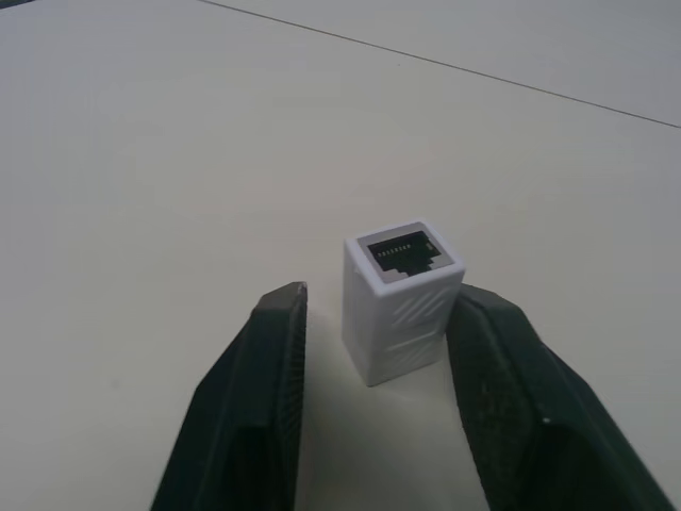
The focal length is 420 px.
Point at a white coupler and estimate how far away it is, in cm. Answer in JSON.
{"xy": [402, 298], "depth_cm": 8.1}
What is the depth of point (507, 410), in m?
0.065
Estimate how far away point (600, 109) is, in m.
0.197
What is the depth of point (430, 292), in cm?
8.4
